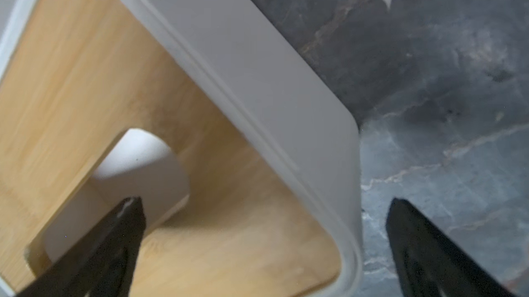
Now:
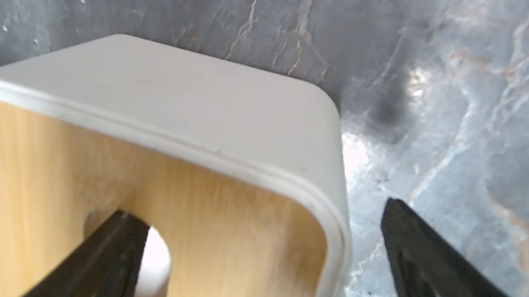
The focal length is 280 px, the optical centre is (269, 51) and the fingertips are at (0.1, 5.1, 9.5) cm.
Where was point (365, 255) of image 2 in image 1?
[383, 175]
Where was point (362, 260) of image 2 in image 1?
[378, 179]
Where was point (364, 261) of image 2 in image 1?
[380, 180]
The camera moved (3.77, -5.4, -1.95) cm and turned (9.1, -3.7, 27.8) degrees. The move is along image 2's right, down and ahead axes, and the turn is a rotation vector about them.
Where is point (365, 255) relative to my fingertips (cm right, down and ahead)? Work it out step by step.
In image 1: (383, 175)
Lens distortion: small
Without the rotation = (383, 175) rotated by (-9.1, 3.7, -27.8) degrees = (475, 154)
Disparity in x = 475 - 365 = 110 px
Pixels from centre = 475 - 269 = 206 px
Depth = (focal length * move right - pixels from centre * move ahead) / disparity = (280 * 3.77 - 206 * (-1.95)) / 110 = (1055.6 - (-401.7)) / 110 = 1457.3 / 110 = 13.2 cm
Right of the camera ~ 4.6 cm
Down from the camera ~ 8.9 cm
Offset = (right, down, depth) - fingertips = (4.6, 8.9, 13.2) - (0.1, 5.1, 9.5) = (4.5, 3.8, 3.7) cm
Would closing now pinch that exact spot? no
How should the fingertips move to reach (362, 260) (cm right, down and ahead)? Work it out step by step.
In image 1: (378, 179)
Lens distortion: small
Without the rotation = (378, 179) rotated by (-9.1, 3.7, -27.8) degrees = (472, 161)
Disparity in x = 472 - 362 = 110 px
Pixels from centre = 472 - 269 = 203 px
Depth = (focal length * move right - pixels from centre * move ahead) / disparity = (280 * 3.77 - 203 * (-1.95)) / 110 = (1055.6 - (-395.85)) / 110 = 1451.45 / 110 = 13.2 cm
Right of the camera ~ 4.4 cm
Down from the camera ~ 9.2 cm
Offset = (right, down, depth) - fingertips = (4.4, 9.2, 13.2) - (0.1, 5.1, 9.5) = (4.3, 4.1, 3.7) cm
Would closing now pinch that exact spot? no
